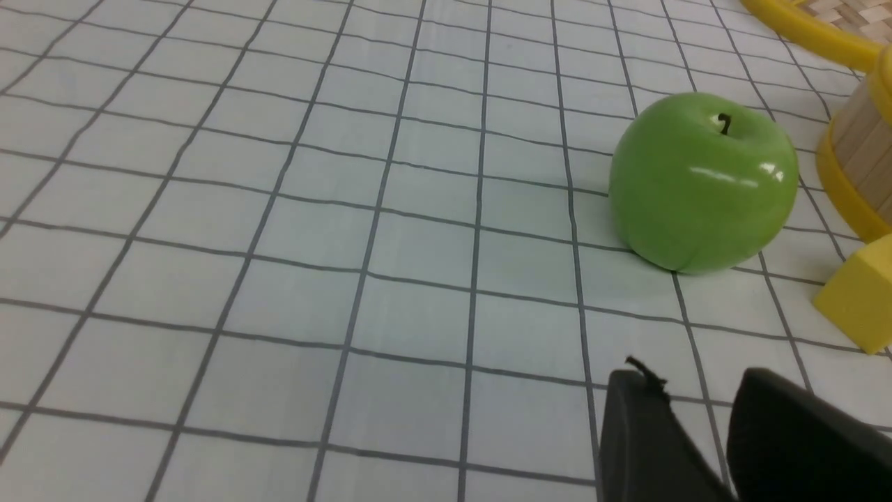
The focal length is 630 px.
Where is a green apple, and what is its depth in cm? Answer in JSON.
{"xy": [704, 168], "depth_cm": 25.9}
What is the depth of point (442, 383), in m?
0.237
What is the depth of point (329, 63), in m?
0.384
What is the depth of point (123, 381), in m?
0.218
